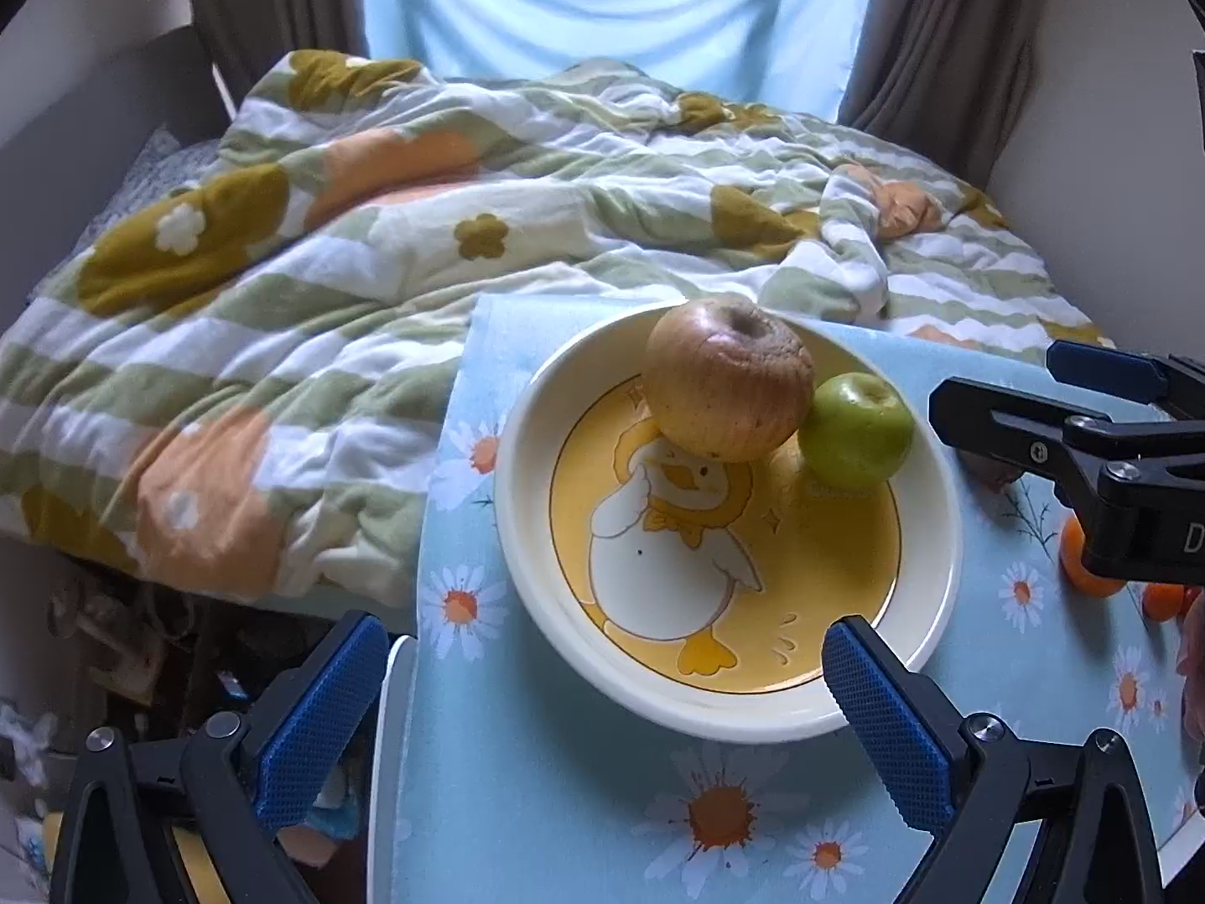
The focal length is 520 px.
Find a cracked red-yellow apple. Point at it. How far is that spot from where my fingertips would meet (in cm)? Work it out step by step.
Where the fingertips would meet: at (606, 603), depth: about 13.1 cm
Cracked red-yellow apple: at (729, 380), depth: about 17.9 cm
Ahead = object depth - fingertip depth = 17.9 - 13.1 = 4.8 cm
Right of the fingertips: about 4.4 cm
Down from the fingertips: about -6.6 cm
Distance = sqrt(ahead^2 + right^2 + down^2) = sqrt(4.8^2 + 4.4^2 + (-6.6)^2) = 9.3 cm
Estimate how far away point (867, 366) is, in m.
0.230
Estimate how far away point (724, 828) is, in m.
0.155
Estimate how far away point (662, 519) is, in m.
0.213
